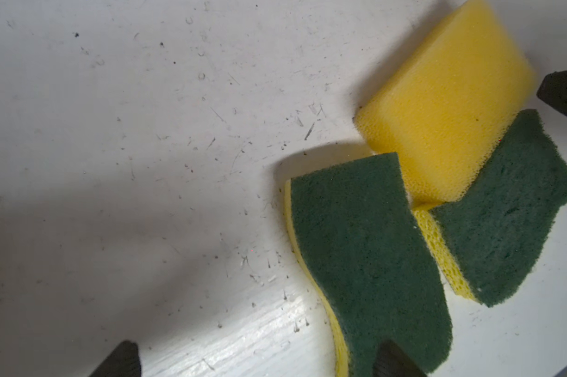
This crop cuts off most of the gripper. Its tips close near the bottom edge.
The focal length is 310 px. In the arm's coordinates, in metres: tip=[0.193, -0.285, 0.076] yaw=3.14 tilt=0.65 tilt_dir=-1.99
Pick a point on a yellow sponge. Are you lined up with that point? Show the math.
Yellow sponge: pixel (439, 115)
Where the gripper would land if it went straight down: (212, 300)
Offset right in the picture: about 0.123 m
Offset up in the picture: about 0.092 m
Picture right, in the arm's axes = (cos(yaw), sin(yaw)) = (cos(3.14), sin(3.14)) = (-1.000, 0.002)
Picture up, in the arm's axes = (-sin(yaw), cos(yaw)) = (-0.002, -1.000)
Move = offset right * picture right + offset up * picture up = 0.123 * (-1.000, 0.002) + 0.092 * (-0.002, -1.000) = (-0.123, -0.092) m
New position = tip + move = (0.193, -0.285) + (-0.123, -0.092) = (0.070, -0.377) m
Distance to move = sqrt((-0.123)^2 + (-0.092)^2) = 0.154 m
Lined up (within 0.02 m)? 0.154 >= 0.02, so no
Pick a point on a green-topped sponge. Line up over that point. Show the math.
Green-topped sponge: pixel (356, 238)
Where the gripper would land if it went straight down: (212, 300)
Offset right in the picture: about 0.068 m
Offset up in the picture: about 0.029 m
Picture right, in the arm's axes = (cos(yaw), sin(yaw)) = (cos(3.14), sin(3.14)) = (-1.000, 0.002)
Picture up, in the arm's axes = (-sin(yaw), cos(yaw)) = (-0.002, -1.000)
Move = offset right * picture right + offset up * picture up = 0.068 * (-1.000, 0.002) + 0.029 * (-0.002, -1.000) = (-0.068, -0.029) m
New position = tip + move = (0.193, -0.285) + (-0.068, -0.029) = (0.125, -0.314) m
Distance to move = sqrt((-0.068)^2 + (-0.029)^2) = 0.074 m
Lined up already (within 0.02 m)? 0.074 >= 0.02, so no
